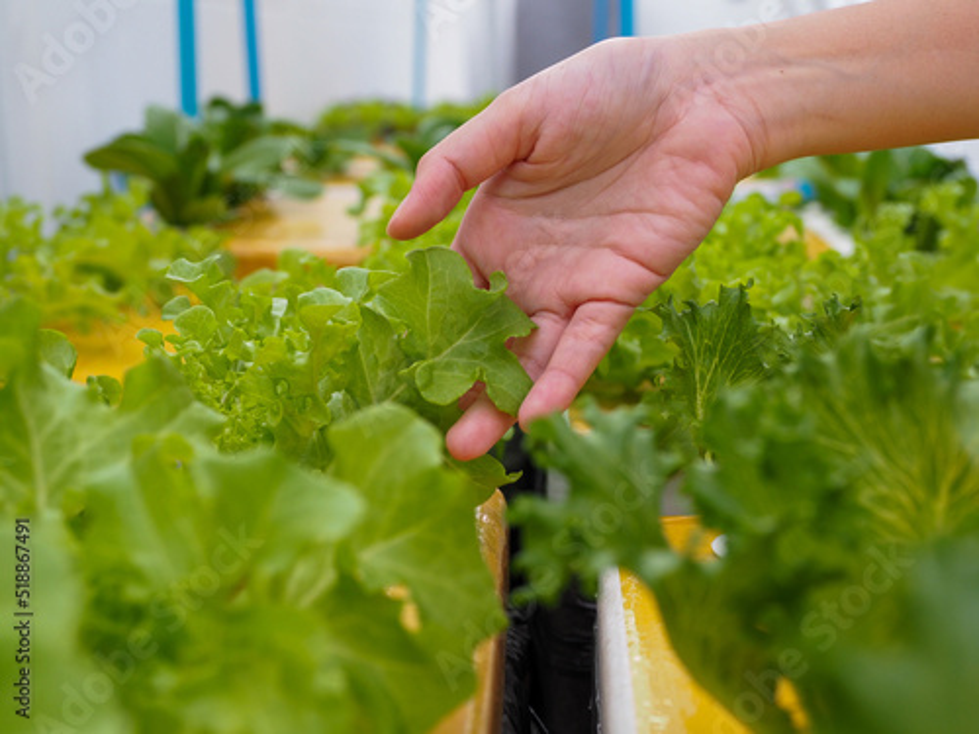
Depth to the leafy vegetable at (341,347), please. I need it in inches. 19
